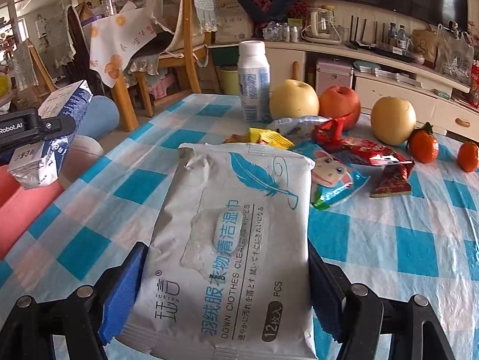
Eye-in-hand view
the white bottle width ... 1.9 inches.
nearest to cam (the apple|the carton) ... The carton.
the white bottle distance to camera ... 13.1 inches.
